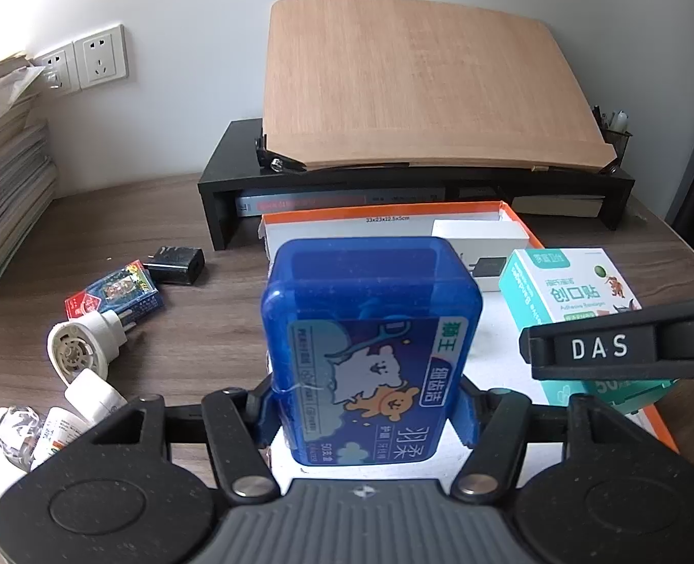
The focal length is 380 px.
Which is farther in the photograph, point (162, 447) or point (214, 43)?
point (214, 43)

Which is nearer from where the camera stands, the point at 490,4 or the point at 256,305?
the point at 256,305

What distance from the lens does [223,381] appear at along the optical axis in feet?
0.831

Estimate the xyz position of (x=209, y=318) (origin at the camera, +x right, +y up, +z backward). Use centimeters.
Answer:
(-11.3, -3.0, -29.9)

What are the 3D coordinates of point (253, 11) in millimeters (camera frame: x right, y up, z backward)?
(-126, 351, -394)

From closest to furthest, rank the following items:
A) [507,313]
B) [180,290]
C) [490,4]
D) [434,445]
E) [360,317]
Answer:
[360,317]
[434,445]
[507,313]
[180,290]
[490,4]

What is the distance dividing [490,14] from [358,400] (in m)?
0.536

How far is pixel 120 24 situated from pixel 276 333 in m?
0.547

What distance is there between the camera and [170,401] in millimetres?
238

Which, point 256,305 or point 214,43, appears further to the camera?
point 214,43

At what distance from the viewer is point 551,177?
35.6 cm

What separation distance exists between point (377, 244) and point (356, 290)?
20 millimetres

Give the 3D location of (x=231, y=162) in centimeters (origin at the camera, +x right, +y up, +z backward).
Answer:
(-11.5, 11.8, -35.2)

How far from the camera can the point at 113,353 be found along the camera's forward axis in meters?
0.248

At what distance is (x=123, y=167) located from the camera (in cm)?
50.6

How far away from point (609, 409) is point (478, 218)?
292 mm

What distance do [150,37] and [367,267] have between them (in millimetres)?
522

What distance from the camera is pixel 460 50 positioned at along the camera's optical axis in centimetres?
37.6

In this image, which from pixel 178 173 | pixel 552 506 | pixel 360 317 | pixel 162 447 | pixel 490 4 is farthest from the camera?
pixel 178 173

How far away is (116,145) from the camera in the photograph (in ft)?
1.580

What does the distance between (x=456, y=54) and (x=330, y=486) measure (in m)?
0.454

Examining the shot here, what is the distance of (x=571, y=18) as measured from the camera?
1.333ft

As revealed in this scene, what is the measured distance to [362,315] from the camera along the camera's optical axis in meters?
0.092
